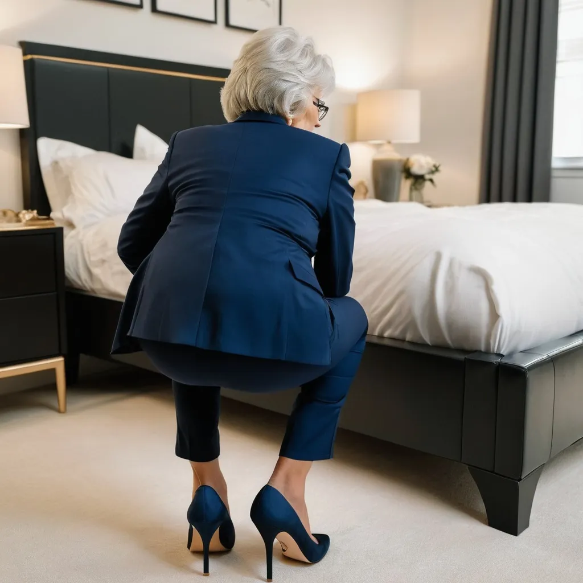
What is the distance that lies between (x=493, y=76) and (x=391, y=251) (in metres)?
3.32

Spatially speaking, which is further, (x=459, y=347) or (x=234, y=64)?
(x=459, y=347)

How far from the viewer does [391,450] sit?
241 centimetres

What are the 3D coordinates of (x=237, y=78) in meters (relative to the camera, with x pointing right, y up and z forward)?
(-0.12, 0.47, 1.51)

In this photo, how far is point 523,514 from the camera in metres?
1.80

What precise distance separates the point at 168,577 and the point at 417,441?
80 centimetres

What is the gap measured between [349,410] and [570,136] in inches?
131

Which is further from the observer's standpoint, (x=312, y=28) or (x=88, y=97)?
(x=312, y=28)

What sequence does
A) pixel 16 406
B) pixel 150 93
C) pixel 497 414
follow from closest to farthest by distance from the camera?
pixel 497 414, pixel 16 406, pixel 150 93

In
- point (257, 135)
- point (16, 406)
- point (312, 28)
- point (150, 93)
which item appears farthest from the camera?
point (312, 28)

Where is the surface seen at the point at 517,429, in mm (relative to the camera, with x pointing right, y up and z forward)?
(579, -353, 1733)

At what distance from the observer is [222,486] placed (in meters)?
1.64

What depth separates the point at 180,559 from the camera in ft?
5.41

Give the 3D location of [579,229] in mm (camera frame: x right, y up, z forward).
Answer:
(1017, 220, 2396)

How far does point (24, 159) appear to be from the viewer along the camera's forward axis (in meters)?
3.18

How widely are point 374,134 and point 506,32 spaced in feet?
3.83

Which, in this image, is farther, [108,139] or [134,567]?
[108,139]

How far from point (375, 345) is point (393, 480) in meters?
0.46

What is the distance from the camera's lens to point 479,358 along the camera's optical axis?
5.91 feet

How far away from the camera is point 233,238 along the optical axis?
135 cm

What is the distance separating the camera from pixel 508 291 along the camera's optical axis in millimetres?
1818

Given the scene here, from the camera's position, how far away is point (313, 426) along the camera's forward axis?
154cm

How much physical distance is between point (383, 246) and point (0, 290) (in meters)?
1.51
